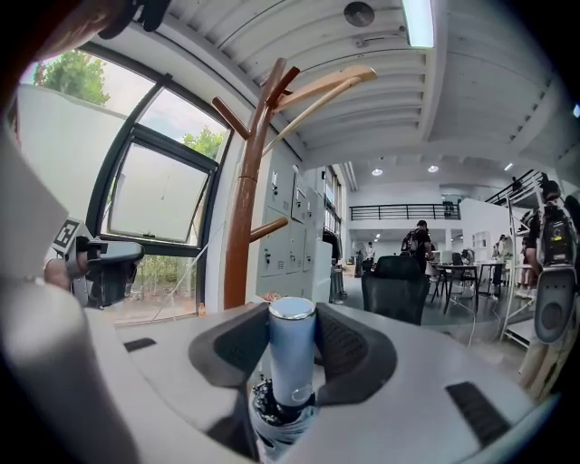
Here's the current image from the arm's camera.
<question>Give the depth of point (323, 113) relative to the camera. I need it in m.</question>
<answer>1.411 metres.</answer>
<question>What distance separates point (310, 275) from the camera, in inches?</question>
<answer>56.3 inches.</answer>
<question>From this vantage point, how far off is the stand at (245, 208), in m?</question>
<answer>0.185 metres.</answer>
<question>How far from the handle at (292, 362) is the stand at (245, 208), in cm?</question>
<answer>18.1 centimetres.</answer>
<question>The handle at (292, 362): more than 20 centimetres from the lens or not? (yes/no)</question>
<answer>No.</answer>
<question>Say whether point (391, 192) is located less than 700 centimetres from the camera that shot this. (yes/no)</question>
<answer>Yes.</answer>
